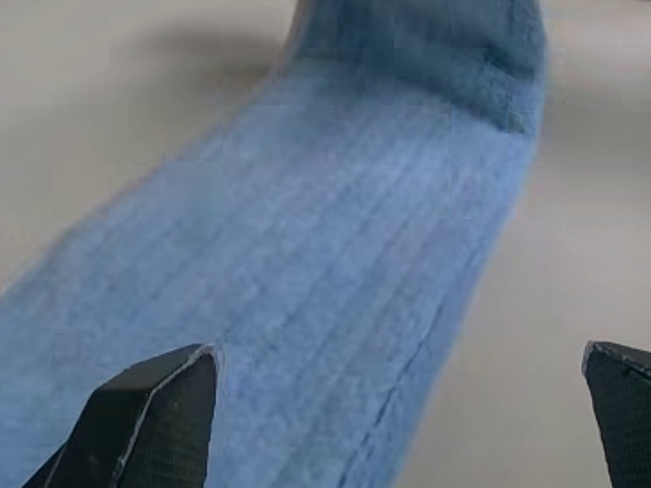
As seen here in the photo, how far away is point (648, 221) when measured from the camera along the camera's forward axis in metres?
0.260

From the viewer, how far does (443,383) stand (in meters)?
0.187

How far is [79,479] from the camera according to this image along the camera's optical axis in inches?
2.53

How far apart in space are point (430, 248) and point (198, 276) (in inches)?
2.95

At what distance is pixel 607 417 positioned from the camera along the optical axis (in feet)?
0.319

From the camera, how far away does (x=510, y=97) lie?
0.296 metres

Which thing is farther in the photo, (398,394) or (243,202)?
(243,202)

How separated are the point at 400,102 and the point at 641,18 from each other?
22.0cm

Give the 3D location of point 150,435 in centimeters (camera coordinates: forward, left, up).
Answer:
(7.2, 1.8, -2.0)

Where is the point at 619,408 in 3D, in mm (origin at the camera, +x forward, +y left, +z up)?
(92, -40, -22)

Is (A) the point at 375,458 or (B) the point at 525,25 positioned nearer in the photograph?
(A) the point at 375,458

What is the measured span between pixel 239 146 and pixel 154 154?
0.031m

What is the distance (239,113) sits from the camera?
0.287 meters

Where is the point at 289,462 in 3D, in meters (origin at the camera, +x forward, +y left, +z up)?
(0.158, 0.008, -0.050)

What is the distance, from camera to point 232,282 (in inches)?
8.09

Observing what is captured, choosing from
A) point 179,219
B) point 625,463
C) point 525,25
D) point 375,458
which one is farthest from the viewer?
point 525,25

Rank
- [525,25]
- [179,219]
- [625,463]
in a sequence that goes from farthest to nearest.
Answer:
[525,25] > [179,219] > [625,463]

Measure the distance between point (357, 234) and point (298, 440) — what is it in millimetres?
85

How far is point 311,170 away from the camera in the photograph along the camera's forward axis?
25.7cm

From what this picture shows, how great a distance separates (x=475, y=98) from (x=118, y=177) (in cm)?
14.7

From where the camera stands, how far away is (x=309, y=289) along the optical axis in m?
0.206

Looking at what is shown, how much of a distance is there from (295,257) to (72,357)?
72 mm

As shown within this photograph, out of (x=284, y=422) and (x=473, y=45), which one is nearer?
(x=284, y=422)
